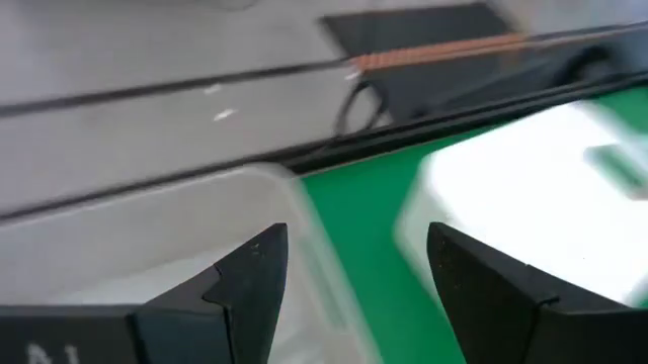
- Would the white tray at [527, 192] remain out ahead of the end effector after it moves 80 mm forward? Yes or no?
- yes
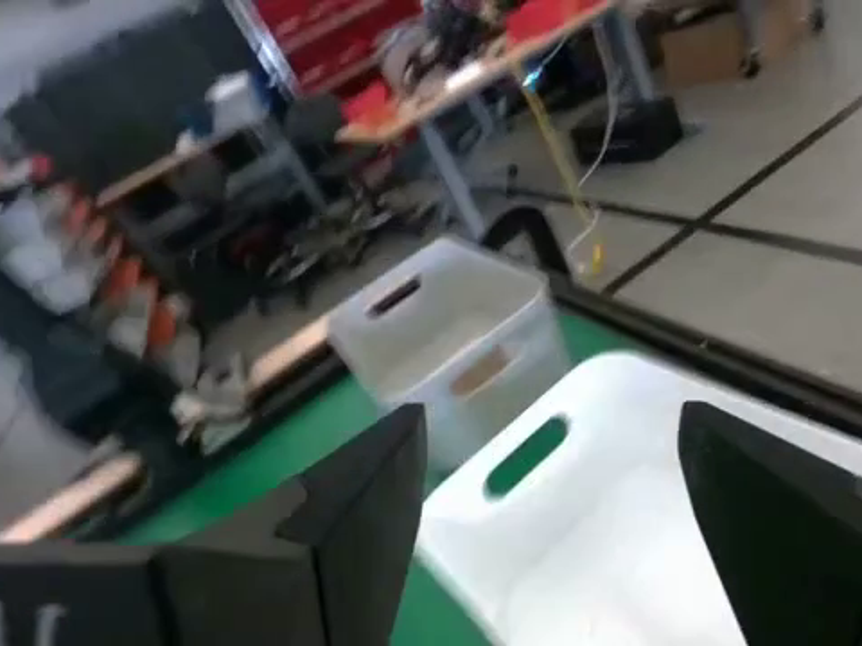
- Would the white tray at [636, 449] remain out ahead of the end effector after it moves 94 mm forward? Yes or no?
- yes
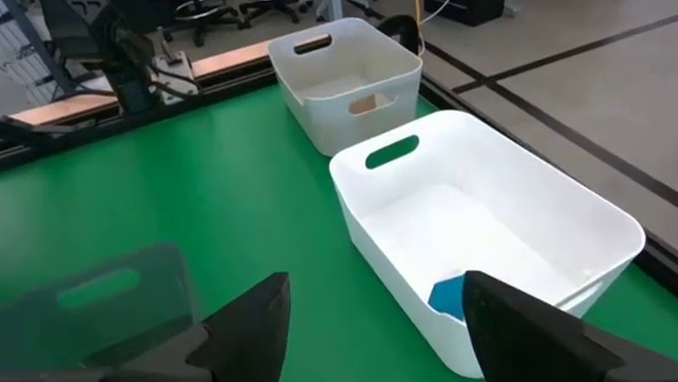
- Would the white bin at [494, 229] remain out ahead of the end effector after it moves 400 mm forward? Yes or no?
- no
